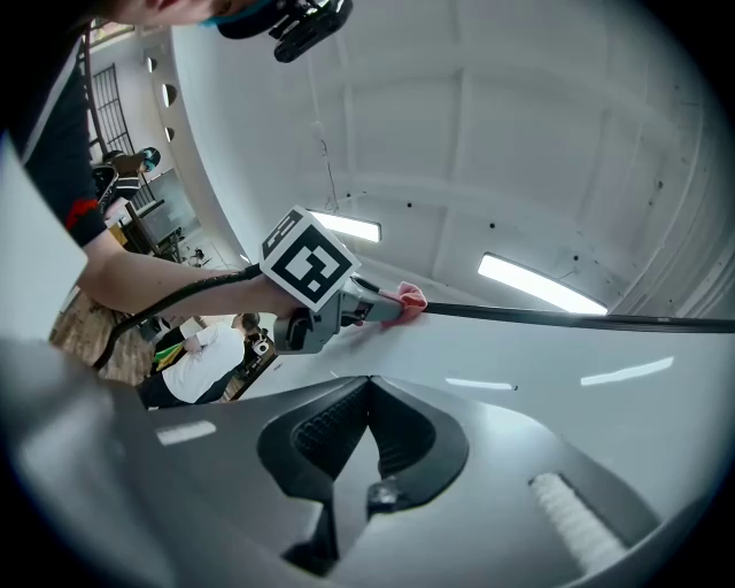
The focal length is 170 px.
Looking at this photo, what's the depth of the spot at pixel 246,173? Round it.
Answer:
2.4 m.
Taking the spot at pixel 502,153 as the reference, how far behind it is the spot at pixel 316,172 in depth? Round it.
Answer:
1.5 m.
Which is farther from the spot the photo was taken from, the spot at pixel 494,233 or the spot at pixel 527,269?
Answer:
The spot at pixel 494,233.
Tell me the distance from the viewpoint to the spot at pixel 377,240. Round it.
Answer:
1.8 m.
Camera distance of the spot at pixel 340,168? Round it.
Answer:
2.4 m.
